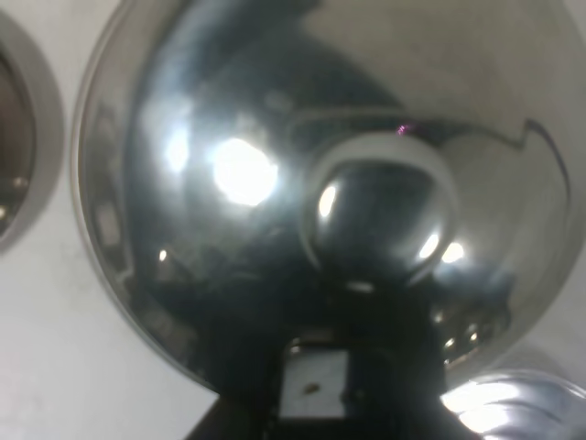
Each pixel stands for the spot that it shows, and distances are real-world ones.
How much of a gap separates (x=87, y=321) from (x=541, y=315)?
15.7 cm

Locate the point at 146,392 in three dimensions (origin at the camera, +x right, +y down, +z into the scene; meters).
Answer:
(-0.048, 0.056, 0.185)

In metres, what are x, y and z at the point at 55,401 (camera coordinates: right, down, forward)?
(-0.077, 0.058, 0.181)

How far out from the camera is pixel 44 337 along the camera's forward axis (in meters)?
0.181

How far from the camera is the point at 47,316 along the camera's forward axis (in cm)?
18.2

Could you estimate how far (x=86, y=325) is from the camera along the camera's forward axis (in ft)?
0.601

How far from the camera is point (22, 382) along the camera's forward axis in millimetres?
180

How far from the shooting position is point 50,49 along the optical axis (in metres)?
0.183

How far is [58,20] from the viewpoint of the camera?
7.25 inches

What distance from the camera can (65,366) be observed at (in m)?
0.182

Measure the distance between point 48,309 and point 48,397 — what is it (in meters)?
0.028

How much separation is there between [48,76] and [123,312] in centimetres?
8.1

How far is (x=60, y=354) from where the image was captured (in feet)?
0.597

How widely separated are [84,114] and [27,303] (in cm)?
6.4

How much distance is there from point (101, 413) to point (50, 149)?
8.8 centimetres

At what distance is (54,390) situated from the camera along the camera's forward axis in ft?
0.595

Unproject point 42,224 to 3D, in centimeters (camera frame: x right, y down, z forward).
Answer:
(-8.2, 0.0, 18.2)

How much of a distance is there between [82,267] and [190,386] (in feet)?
0.175
